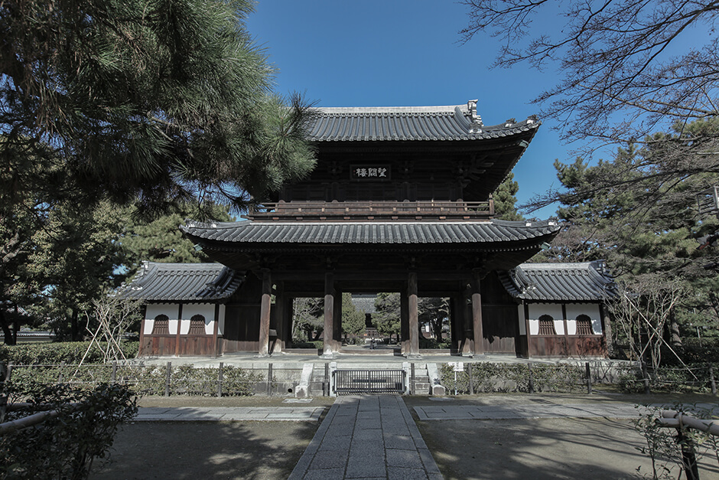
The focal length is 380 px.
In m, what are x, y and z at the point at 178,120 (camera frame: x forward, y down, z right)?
(3.79, -1.18, -1.78)

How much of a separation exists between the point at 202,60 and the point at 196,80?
192mm

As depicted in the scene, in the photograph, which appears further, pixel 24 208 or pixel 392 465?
pixel 392 465

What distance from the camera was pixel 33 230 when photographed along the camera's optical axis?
17422mm

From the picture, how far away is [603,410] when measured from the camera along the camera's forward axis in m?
8.03

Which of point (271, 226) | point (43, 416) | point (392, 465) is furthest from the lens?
point (271, 226)

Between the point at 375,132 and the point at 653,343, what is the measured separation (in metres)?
12.5

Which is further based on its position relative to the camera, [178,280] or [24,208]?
[178,280]

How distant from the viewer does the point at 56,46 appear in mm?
2439

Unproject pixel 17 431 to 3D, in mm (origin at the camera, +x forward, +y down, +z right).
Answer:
(3049, 1516, -2714)

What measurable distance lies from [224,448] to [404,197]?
10.0 meters

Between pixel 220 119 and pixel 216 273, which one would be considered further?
pixel 216 273

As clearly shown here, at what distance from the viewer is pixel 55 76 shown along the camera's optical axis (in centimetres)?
288

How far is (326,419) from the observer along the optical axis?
22.9 ft

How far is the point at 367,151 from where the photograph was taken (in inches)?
520

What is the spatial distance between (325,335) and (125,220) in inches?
698

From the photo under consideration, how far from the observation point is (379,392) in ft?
33.5

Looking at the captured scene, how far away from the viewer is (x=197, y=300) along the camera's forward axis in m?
14.2

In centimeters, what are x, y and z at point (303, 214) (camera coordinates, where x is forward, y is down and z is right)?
(1337, -88, -195)

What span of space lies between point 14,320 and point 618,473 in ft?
112

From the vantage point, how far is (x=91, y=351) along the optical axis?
16438 mm

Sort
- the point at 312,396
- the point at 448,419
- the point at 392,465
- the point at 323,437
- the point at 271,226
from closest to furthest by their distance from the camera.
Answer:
the point at 392,465, the point at 323,437, the point at 448,419, the point at 312,396, the point at 271,226

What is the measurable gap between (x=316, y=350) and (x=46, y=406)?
38.0 ft
